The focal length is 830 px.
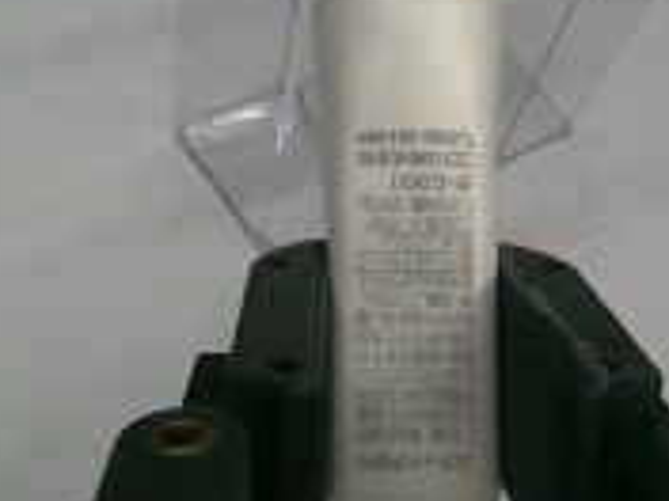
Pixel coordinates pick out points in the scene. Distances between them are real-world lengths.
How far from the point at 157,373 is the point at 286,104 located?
0.238 ft

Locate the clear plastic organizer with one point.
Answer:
[553, 43]

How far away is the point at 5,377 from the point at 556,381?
152mm

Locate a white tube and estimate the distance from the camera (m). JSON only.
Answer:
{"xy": [404, 210], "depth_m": 0.094}

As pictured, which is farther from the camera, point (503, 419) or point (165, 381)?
point (165, 381)

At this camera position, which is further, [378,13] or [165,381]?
[165,381]

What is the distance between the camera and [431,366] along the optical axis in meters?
0.09

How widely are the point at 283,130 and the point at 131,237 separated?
57 mm

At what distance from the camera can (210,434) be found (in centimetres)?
7.2

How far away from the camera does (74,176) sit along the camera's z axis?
23.6cm

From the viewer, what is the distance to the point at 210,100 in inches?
8.97

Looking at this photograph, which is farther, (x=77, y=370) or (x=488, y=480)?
(x=77, y=370)

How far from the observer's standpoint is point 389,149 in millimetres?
94

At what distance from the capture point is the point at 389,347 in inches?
3.72

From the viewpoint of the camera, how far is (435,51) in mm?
94

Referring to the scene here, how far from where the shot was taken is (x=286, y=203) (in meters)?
0.22

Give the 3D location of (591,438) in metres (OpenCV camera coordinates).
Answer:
(0.024, 0.018, 0.076)

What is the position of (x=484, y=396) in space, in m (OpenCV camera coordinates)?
(0.017, 0.017, 0.094)
